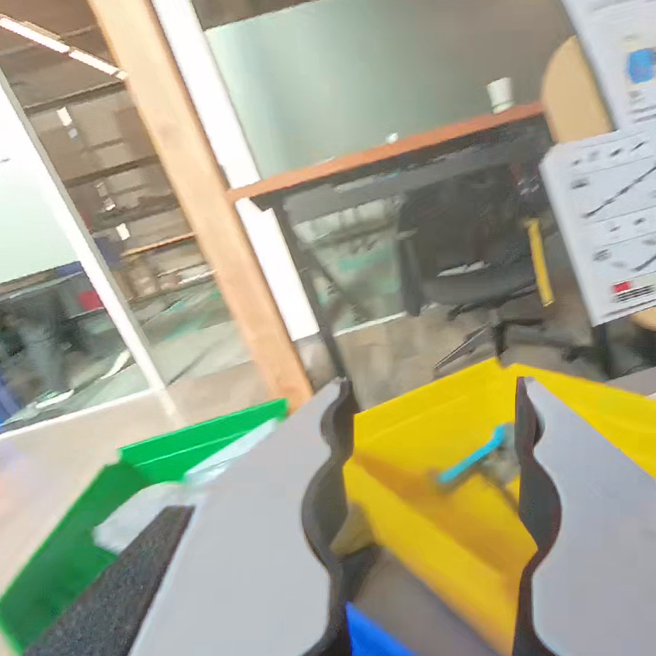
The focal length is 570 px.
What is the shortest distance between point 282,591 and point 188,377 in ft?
14.210

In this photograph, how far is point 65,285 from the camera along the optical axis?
4358 millimetres

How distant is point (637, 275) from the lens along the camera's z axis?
40.0cm

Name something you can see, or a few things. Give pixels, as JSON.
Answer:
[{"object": "yellow bin", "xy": [648, 448]}]

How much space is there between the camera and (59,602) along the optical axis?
1.662 ft

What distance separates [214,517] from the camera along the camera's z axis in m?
0.092

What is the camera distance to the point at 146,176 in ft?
14.793

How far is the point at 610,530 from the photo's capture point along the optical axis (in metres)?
0.077

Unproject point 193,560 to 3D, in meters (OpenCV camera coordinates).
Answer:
(-0.019, 0.034, 0.084)

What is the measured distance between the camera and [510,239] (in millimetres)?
2409

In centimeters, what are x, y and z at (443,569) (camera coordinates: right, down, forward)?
(7.6, 16.0, 34.7)

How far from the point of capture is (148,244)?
15.145ft
